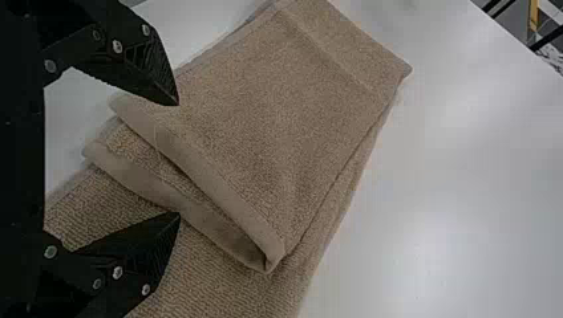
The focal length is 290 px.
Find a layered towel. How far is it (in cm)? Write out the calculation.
Location: (244, 159)
Opposite edges: (128, 95), (336, 225)
Apparent span = sqrt((336 - 128)**2 + (225 - 95)**2) = 245 px
Physical span ~ 19.6 cm
Distance from the camera = focal length * physical span / apparent span = 290 * 19.6 / 245 = 23.2 cm
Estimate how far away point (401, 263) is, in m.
0.251
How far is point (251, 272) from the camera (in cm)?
20.2
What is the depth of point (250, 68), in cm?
28.2
